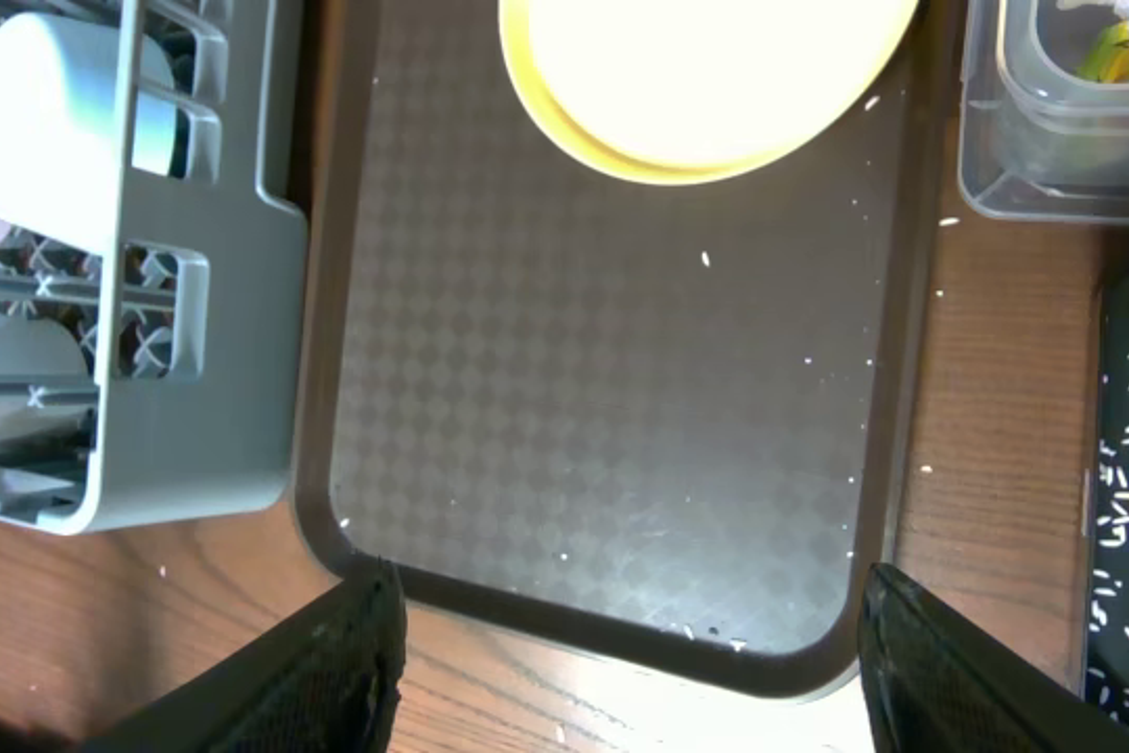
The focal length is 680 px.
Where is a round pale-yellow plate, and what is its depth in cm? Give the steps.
Position in the image: (626, 53)
Edges: (517, 93), (864, 93)
Span in the image = 864 - 517 = 347 px
Real span ≈ 15.2 cm
Depth = focal length · real span / span in the image = 680 · 15.2 / 347 = 29.8 cm
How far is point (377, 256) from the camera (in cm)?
36.3
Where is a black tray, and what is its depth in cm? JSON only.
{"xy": [609, 411], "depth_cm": 31.5}
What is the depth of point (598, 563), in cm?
31.6
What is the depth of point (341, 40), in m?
0.371
